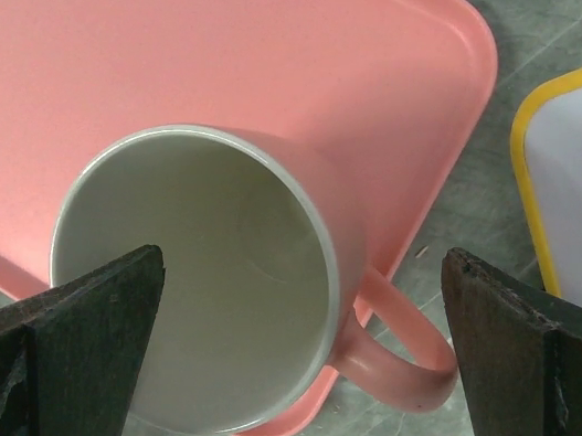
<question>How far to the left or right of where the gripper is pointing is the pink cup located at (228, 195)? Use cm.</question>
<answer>Something like 3.3cm to the left.</answer>
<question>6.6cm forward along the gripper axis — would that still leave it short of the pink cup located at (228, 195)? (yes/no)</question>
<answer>no</answer>
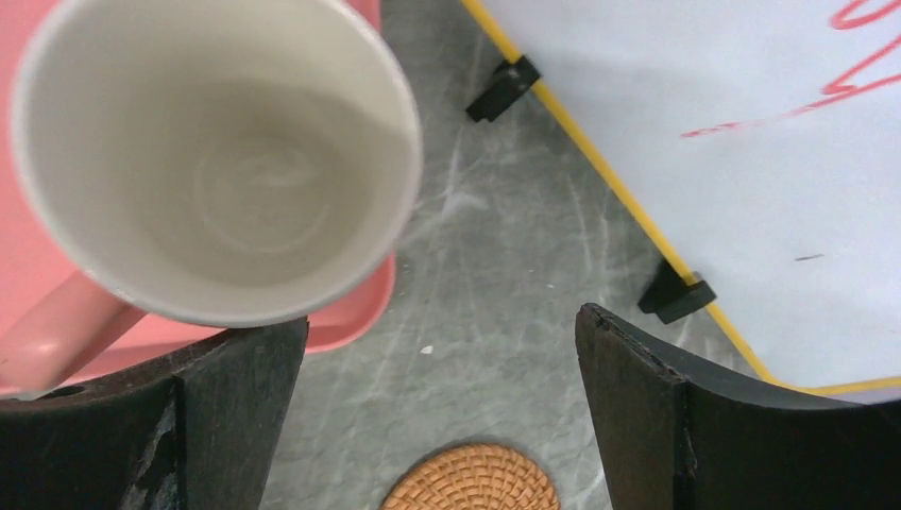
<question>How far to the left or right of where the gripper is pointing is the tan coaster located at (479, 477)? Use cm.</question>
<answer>Something like 1.6cm to the right.</answer>
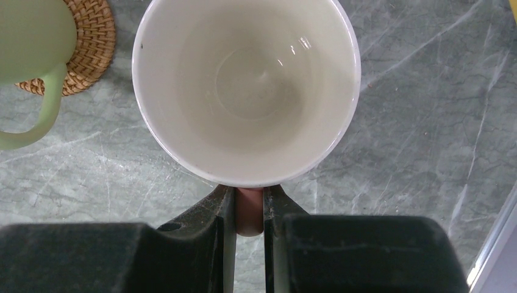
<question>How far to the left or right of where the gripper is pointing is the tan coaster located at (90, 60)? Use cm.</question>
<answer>Something like 12.1cm to the left.</answer>
